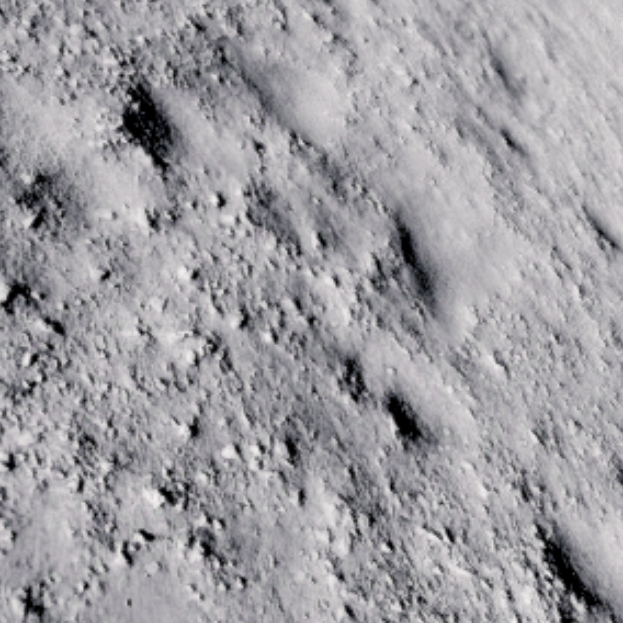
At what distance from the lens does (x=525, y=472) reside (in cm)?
430

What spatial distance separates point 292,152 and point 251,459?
94.6 inches

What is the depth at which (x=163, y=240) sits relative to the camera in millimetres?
3846

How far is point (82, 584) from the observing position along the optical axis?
269cm

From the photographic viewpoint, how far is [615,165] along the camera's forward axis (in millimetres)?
8195

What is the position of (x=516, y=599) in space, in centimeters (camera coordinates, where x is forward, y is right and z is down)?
(370, 113, 156)

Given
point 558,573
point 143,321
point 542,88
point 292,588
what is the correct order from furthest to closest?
point 542,88 → point 558,573 → point 143,321 → point 292,588

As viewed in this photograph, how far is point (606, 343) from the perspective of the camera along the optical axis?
575 cm

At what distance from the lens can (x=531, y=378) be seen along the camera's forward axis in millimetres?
4902

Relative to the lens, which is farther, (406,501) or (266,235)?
(266,235)

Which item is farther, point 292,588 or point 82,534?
point 292,588

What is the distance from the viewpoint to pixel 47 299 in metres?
3.28

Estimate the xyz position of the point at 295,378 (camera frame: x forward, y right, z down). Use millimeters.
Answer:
(3790, -60, 353)

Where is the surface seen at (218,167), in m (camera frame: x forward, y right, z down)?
(4.43, -0.54, -0.89)

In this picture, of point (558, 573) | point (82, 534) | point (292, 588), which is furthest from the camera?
point (558, 573)

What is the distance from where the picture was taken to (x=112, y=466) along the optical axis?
117 inches

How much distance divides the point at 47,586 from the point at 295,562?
1.02m

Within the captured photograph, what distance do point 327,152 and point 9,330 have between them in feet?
9.08

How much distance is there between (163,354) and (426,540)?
164 centimetres

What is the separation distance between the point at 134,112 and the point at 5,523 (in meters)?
2.50

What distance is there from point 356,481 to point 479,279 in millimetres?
2259

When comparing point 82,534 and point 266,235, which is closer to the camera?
point 82,534

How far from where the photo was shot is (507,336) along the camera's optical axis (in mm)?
5037
